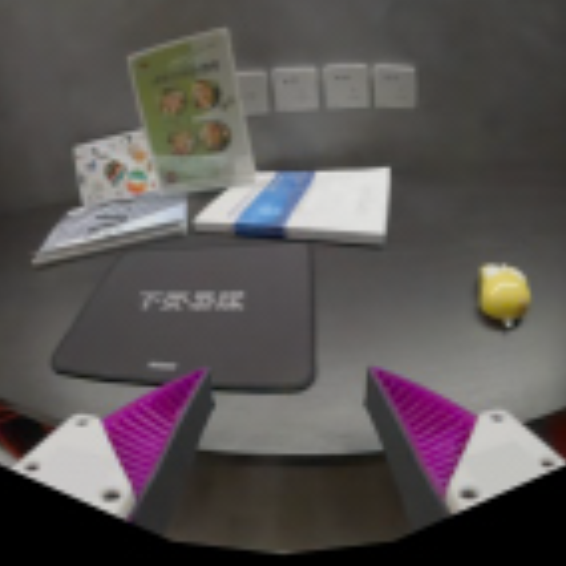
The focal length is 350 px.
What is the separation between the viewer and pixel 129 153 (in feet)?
2.258

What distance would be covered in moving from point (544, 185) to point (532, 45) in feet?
1.102

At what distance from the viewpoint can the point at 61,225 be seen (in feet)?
2.061

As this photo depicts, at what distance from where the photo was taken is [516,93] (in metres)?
0.567

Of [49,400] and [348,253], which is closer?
[49,400]

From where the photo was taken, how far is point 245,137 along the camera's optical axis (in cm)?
61.6

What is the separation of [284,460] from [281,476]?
43.14 inches

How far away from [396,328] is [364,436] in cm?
13.1

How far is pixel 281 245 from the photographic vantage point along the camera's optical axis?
0.494 metres

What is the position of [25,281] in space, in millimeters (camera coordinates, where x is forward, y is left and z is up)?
(477, 440, -13)

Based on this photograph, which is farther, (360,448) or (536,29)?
(536,29)

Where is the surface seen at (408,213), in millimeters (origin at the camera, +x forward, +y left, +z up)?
(553, -212, 113)

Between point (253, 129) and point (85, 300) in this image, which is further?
point (253, 129)

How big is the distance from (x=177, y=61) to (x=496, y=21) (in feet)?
2.242

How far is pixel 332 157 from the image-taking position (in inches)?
27.65

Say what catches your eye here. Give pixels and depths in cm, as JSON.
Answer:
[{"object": "small yellow mouse", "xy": [504, 296], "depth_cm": 32.0}, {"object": "card", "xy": [193, 97], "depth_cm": 57.2}, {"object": "flat booklet", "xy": [296, 205], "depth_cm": 55.4}, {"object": "dark mouse mat", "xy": [185, 320], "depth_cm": 37.8}]

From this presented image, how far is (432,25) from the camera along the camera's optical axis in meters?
0.512

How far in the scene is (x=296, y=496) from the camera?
110.2 centimetres
